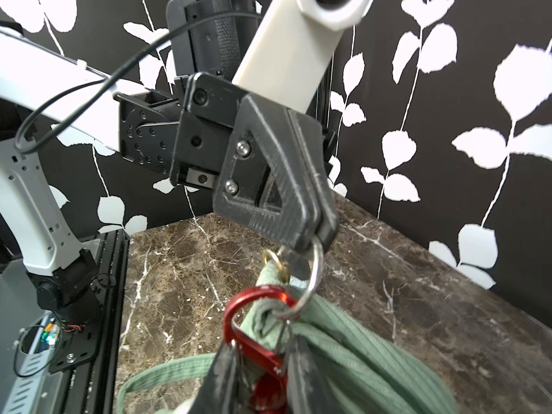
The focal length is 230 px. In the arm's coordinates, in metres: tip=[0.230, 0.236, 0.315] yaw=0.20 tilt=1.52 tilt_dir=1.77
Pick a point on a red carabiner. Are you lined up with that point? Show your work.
Red carabiner: pixel (247, 296)
Going straight down, the gripper lands at: (261, 344)
Gap right in the image ≈ -0.006 m
Gap up in the image ≈ 0.010 m
Image right, in the arm's axes = (cos(yaw), sin(yaw)) = (cos(0.20), sin(0.20)) = (0.980, 0.199)
Image up, in the arm's axes = (-sin(yaw), cos(yaw)) = (-0.199, 0.980)
Move = gap right × image right + gap up × image up = -0.006 × (0.980, 0.199) + 0.010 × (-0.199, 0.980) = (-0.008, 0.009) m
New position = tip + move = (0.230, 0.236) + (-0.008, 0.009) = (0.222, 0.245) m
Distance to move = √((-0.008)² + 0.009²) = 0.012 m
Lined up (within 0.02 m)? 0.012 < 0.02, so yes
